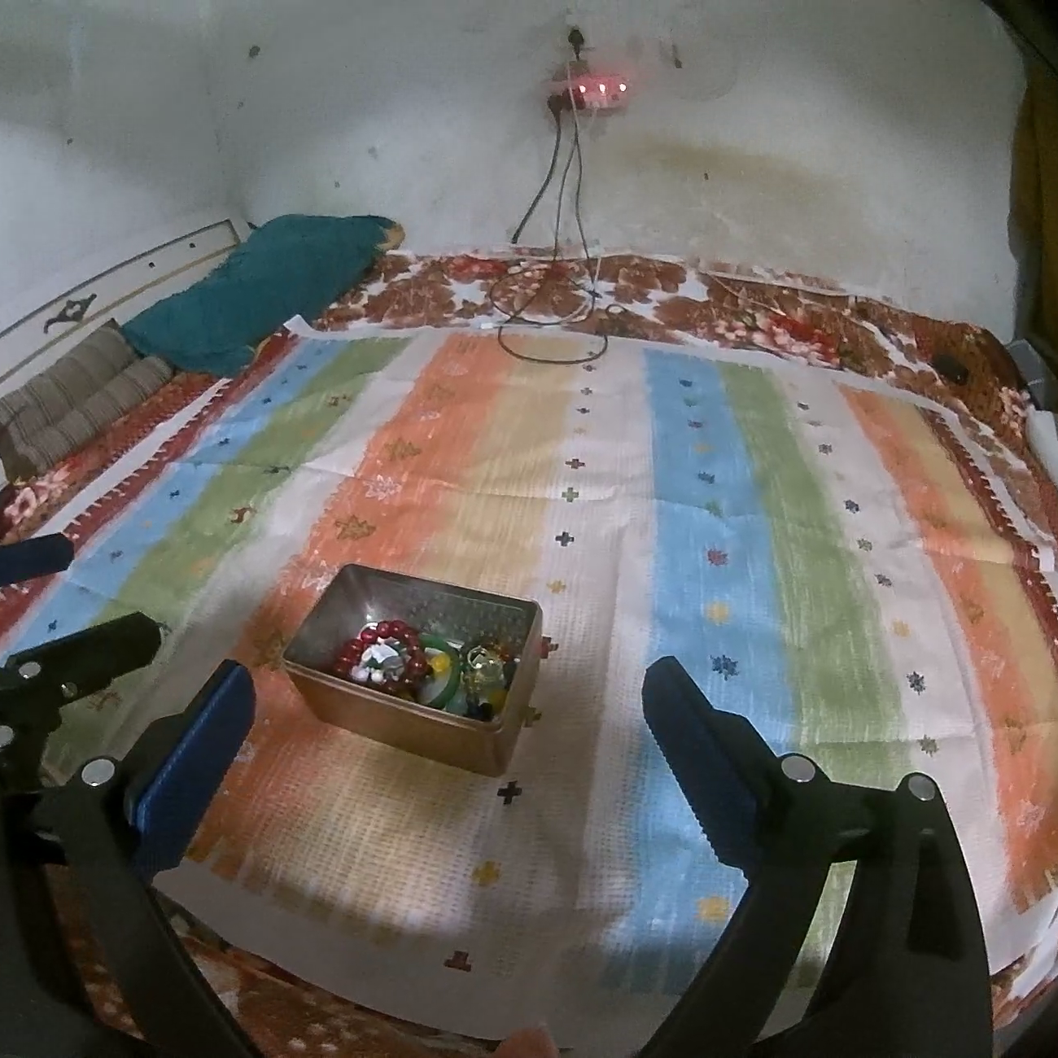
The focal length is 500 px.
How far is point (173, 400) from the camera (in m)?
0.748
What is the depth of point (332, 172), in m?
0.978
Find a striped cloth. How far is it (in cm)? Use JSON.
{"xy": [808, 534], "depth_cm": 39.7}
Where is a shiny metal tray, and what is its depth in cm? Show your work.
Location: (360, 592)
Endpoints: (391, 745), (430, 580)
Size in the image = √((430 − 391)² + (745 − 580)²) = 170 px
Physical size ≈ 10.9 cm
Depth = focal length × physical size ÷ size in the image = 500 × 10.9 ÷ 170 = 32.1 cm
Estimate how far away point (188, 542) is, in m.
0.468
